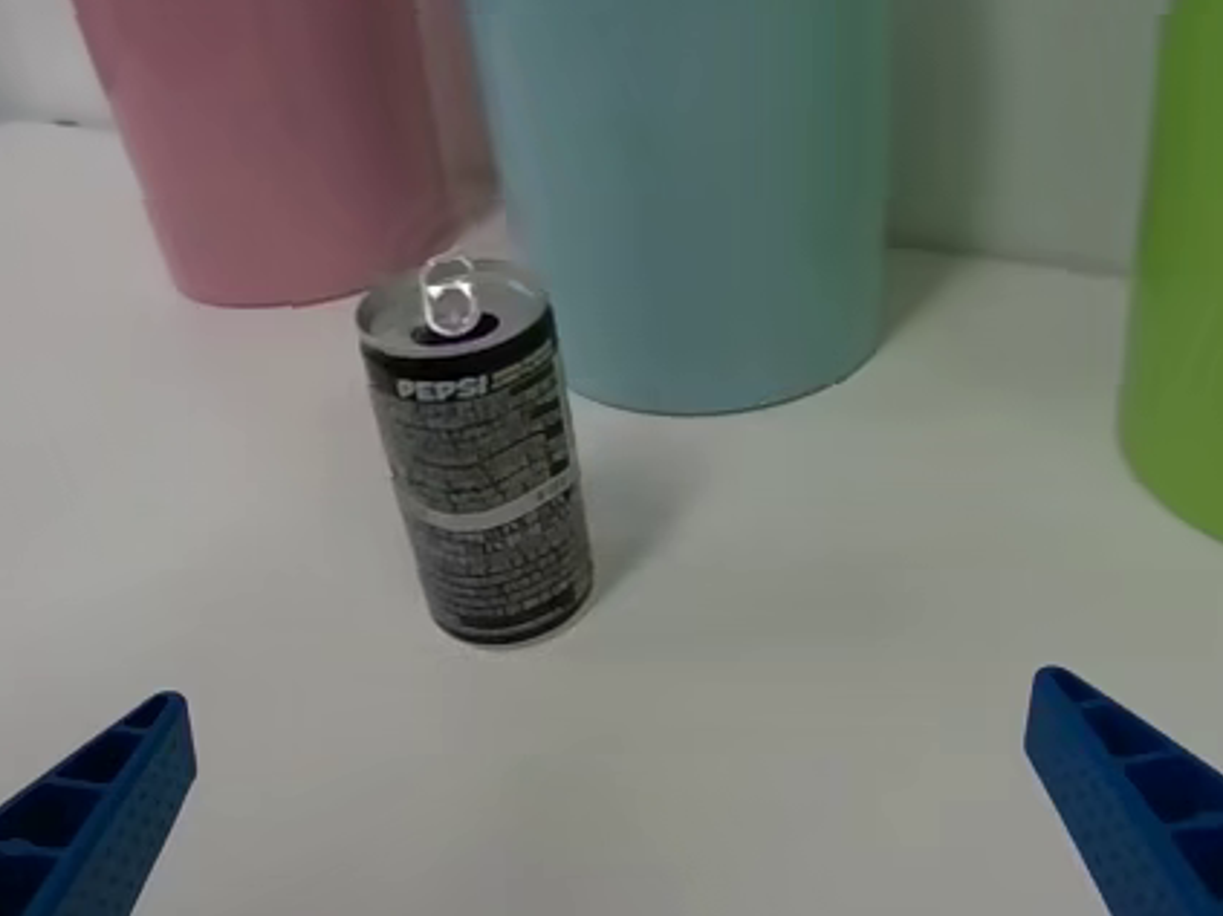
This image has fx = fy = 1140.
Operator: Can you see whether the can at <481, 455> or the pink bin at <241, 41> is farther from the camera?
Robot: the pink bin
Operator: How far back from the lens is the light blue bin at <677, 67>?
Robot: approximately 36.0 centimetres
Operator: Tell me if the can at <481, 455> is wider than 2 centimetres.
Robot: yep
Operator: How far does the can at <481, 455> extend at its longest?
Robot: approximately 11.4 centimetres
